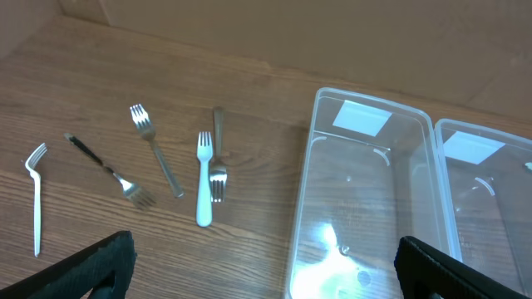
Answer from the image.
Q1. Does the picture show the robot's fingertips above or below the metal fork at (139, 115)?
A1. Below.

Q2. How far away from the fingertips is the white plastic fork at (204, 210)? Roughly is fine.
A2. About 31 cm.

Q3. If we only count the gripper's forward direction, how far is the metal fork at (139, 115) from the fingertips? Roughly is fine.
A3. About 37 cm.

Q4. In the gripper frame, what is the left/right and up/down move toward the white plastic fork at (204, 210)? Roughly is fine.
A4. 9 cm left, 18 cm down.

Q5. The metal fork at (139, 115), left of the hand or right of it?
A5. Left.

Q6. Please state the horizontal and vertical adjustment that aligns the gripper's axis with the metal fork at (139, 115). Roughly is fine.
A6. 22 cm left, 8 cm down.

